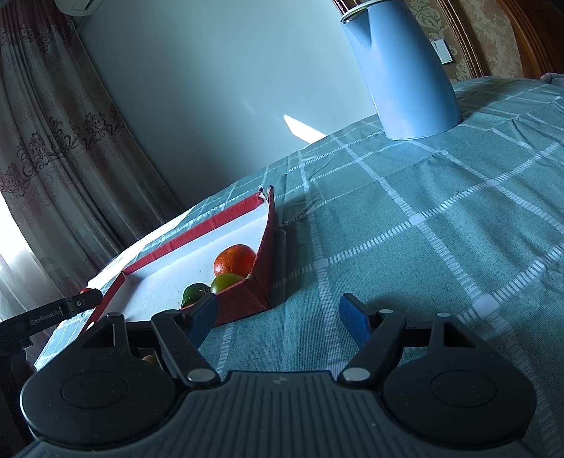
Input: How far does the teal checked tablecloth near <423, 229> lie from the point of view of this shot? Round it. Write numbers in words.
Output: Eighteen centimetres.
Input: How far from the camera would you say the orange near <234, 260> is? Round it. Write numbers in words.
Output: Twenty-four centimetres.
Input: Depth order question: does the spot at <186, 146> come after the spot at <502, 193> going away from the camera? (yes/no)
Output: Yes.
Input: which one is more distant the spot at <72, 123> or the spot at <461, 46>
Output: The spot at <72, 123>.
